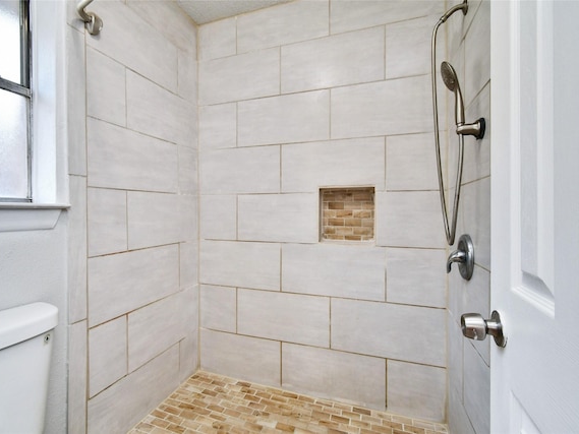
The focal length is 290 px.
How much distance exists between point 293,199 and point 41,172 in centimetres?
110

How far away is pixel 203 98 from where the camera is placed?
5.79 feet

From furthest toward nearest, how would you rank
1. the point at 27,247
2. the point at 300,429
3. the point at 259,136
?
the point at 259,136 → the point at 300,429 → the point at 27,247

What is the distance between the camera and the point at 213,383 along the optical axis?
5.45 ft

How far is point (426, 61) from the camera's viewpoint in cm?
140

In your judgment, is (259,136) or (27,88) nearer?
(27,88)

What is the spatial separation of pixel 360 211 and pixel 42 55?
59.6 inches

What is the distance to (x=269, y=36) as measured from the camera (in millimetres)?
1624

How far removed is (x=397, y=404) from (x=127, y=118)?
1896 millimetres

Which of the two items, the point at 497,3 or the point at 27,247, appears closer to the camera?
the point at 497,3

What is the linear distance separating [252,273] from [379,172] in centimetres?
90

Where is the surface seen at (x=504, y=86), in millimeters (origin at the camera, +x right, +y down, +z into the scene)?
(376, -229, 519)

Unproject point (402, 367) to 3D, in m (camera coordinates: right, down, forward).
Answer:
(0.56, 0.75, 1.44)

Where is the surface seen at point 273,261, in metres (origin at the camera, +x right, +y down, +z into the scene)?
(-0.10, 0.26, 1.64)

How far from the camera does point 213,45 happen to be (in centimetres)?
174

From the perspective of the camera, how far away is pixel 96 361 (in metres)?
1.14

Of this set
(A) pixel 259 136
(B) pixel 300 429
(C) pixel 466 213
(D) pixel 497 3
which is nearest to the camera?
(D) pixel 497 3

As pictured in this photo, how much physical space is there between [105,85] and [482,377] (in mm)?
1763

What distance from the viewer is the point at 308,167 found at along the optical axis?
1570 mm

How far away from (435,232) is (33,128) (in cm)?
173

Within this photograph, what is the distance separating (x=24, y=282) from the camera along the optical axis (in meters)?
0.91

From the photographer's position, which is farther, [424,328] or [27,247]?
[424,328]

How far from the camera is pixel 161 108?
58.5 inches
